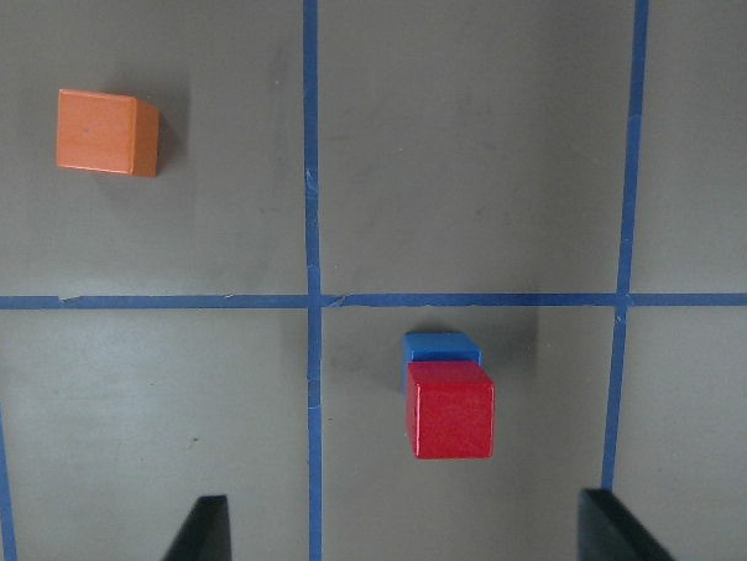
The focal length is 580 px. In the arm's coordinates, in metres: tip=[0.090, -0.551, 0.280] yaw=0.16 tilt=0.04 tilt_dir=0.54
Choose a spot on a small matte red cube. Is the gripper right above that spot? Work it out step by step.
Small matte red cube: at (449, 393)
Going straight down, the gripper lands at: (361, 337)
Error right in the image ≈ 0.049 m
Error up in the image ≈ -0.020 m
Image right, in the arm's axes = (cos(yaw), sin(yaw)) = (cos(0.16), sin(0.16)) = (0.987, 0.159)
Image up, in the arm's axes = (-sin(yaw), cos(yaw)) = (-0.159, 0.987)
Move = error right · image right + error up · image up = 0.049 · (0.987, 0.159) + (-0.020) · (-0.159, 0.987) = (0.052, -0.012) m
Goal = tip + move = (0.090, -0.551) + (0.052, -0.012) = (0.142, -0.563) m
Length of the move = √(0.052² + (-0.012)²) = 0.053 m
Lined up (within 0.02 m)? 0.053 ≥ 0.02, so no
